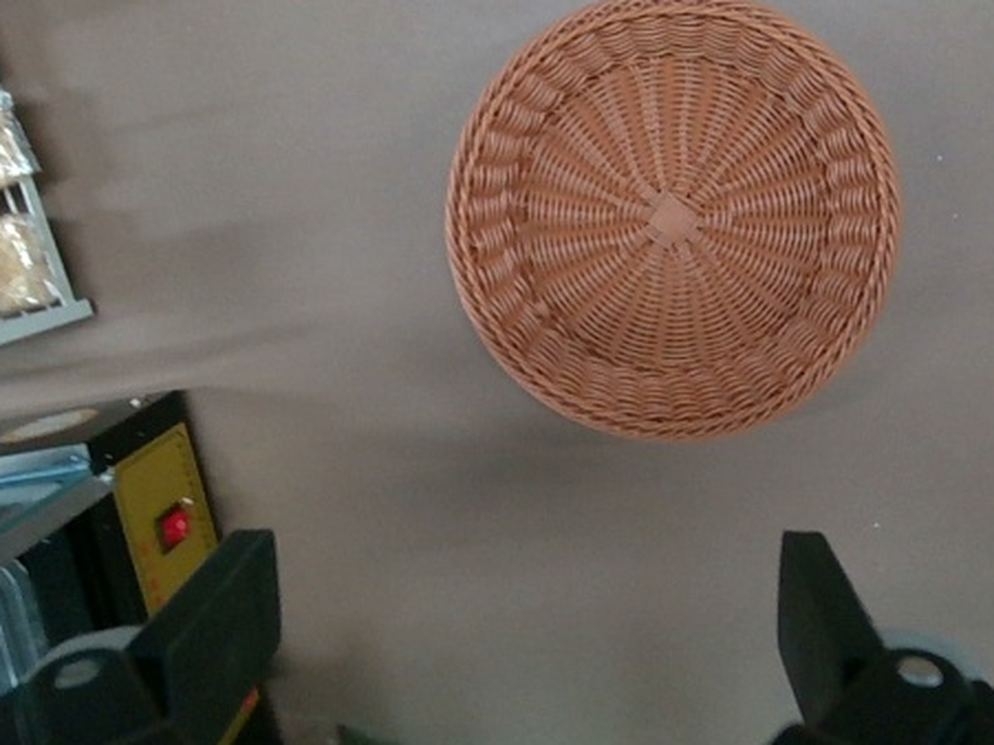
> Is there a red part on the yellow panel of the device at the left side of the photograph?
Yes, there is.
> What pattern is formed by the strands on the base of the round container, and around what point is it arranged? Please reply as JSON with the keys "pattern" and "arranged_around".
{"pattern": "radial weave", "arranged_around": "centre of the base"}
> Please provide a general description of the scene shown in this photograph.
The photograph looks down on a plain greyish-brown surface with a round, empty, woven basket towards the upper right. At the left edge are part of a light grey rack holding clear-wrapped items and a black and yellow device with a red switch-like part. Two dark gripper fingers are visible in the lower corners.
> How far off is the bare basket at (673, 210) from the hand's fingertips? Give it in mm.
That's about 445 mm.
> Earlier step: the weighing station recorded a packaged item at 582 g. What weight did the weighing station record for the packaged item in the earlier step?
The weighing station recorded a weight of 582 g.
